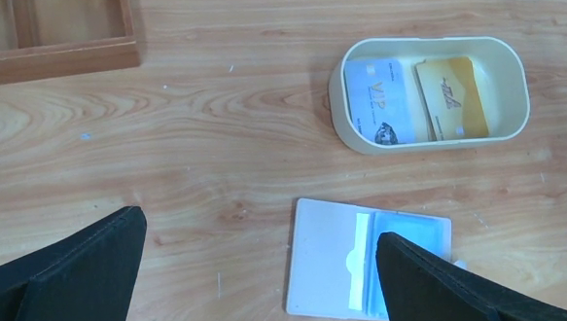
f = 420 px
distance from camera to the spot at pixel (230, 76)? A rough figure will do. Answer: The depth of the spot at pixel (230, 76) is 400 mm.
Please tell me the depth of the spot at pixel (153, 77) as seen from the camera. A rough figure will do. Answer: Relative to the camera, the spot at pixel (153, 77) sits at a depth of 382 mm.
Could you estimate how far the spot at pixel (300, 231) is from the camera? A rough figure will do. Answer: The spot at pixel (300, 231) sits 382 mm from the camera.
